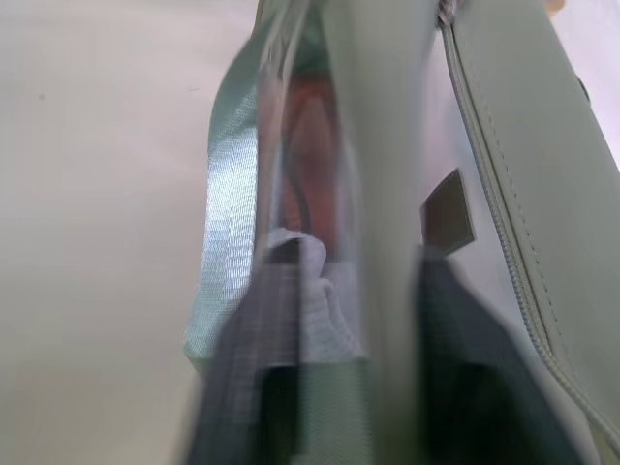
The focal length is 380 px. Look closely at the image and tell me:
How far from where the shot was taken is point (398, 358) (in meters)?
0.066

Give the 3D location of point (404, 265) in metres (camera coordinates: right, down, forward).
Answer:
(0.019, 0.006, 0.073)

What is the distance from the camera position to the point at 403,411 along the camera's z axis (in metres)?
0.064

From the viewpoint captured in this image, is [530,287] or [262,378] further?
[530,287]

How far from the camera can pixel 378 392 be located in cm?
6.5

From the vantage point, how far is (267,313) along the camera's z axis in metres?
0.064

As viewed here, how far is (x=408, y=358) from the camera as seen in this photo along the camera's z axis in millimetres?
66

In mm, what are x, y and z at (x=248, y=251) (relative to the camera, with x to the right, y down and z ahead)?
(-14, 5, 93)

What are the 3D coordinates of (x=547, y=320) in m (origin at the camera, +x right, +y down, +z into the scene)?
(0.058, 0.021, 0.091)

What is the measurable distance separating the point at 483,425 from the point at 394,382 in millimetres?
15

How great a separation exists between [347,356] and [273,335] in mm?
13

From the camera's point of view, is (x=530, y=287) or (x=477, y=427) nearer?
(x=477, y=427)

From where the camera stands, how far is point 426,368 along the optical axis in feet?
0.210

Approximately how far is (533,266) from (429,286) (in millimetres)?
45

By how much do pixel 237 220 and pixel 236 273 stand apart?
15 millimetres

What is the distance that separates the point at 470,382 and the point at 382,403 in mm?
15

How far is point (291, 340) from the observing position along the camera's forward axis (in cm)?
6.0

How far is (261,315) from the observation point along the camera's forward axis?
0.064 meters

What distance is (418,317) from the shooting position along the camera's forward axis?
6.7 cm

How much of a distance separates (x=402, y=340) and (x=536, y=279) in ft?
0.164

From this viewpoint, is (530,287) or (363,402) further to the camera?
(530,287)
